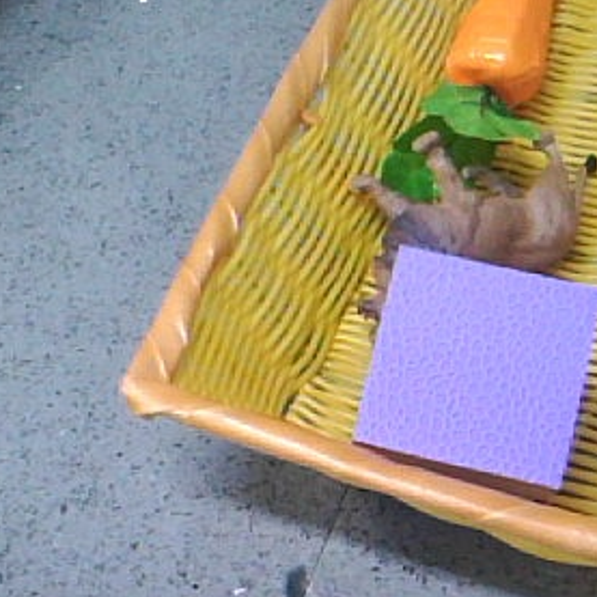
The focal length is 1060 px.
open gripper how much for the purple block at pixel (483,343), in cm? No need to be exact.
6
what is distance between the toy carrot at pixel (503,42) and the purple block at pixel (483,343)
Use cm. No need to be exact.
18
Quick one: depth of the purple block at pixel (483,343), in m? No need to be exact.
0.30
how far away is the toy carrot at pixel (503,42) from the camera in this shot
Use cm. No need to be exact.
43
